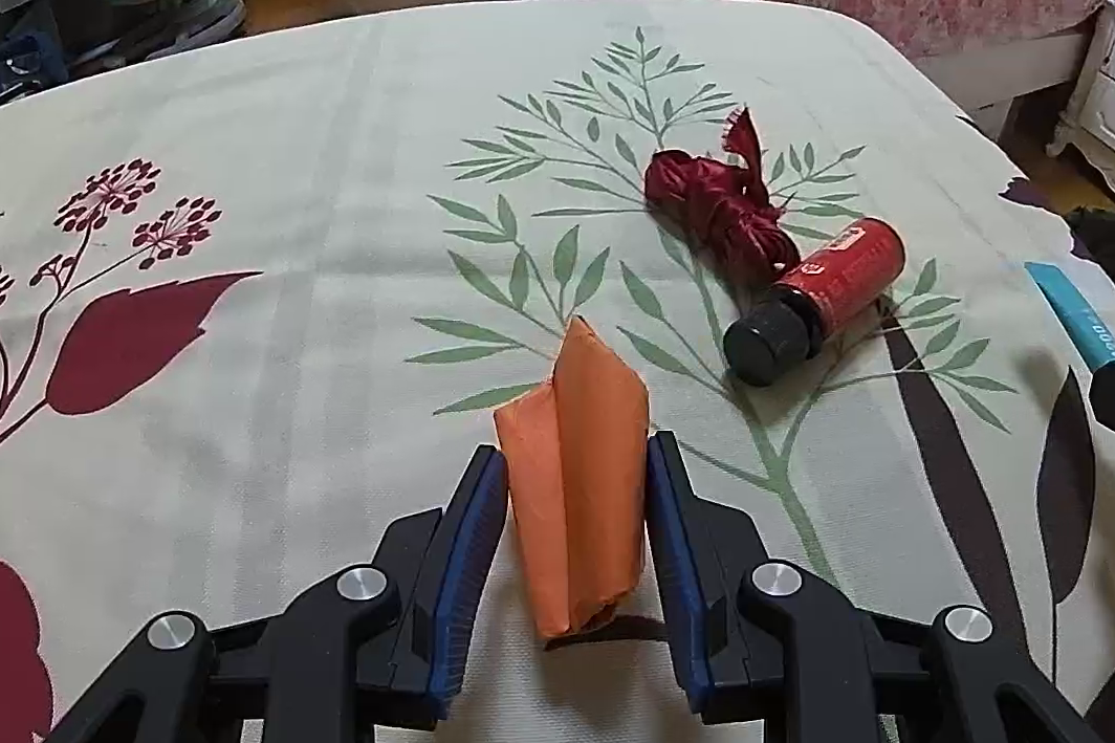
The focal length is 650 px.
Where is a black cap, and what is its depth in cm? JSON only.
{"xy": [764, 342], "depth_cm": 15.7}
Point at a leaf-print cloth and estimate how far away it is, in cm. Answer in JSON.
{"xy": [292, 257], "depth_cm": 20.4}
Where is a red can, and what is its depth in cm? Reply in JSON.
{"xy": [852, 271], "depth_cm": 17.1}
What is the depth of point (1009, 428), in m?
0.16
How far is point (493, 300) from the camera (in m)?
0.19
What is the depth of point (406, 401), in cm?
16.4
